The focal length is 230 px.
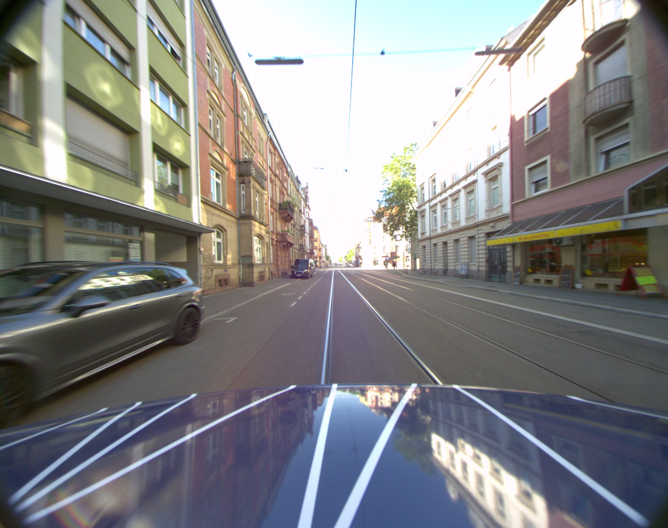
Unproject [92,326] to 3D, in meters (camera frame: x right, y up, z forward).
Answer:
(-3.10, -0.76, 2.99)

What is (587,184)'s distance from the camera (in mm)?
10141

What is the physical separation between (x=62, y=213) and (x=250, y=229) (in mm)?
11153

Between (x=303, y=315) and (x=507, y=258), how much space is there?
568 inches

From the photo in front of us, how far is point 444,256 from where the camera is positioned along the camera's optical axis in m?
23.9

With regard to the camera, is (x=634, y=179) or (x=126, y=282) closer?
(x=126, y=282)

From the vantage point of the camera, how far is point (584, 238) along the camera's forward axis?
10.8 m

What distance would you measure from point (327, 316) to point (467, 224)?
1694cm

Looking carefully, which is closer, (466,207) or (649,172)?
(649,172)

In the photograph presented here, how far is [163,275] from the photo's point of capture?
4.68 meters

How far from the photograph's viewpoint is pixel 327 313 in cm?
810

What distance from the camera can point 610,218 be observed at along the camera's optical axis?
825cm

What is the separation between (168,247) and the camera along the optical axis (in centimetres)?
1170

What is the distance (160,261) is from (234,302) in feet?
14.3

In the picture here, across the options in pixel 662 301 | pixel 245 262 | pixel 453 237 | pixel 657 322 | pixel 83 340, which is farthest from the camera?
pixel 453 237

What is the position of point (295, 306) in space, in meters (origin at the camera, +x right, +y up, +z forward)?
(-1.65, -1.63, 9.74)

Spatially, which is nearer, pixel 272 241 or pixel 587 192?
pixel 587 192

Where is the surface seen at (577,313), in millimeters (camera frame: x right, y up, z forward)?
(7276, -1416, 7060)

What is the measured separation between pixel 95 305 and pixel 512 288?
1609 centimetres

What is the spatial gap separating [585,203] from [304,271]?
904 inches

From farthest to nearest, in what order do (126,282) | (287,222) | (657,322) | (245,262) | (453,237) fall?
(287,222) → (453,237) → (245,262) → (657,322) → (126,282)

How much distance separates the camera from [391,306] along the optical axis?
28.9ft

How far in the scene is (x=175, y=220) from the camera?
33.2 ft
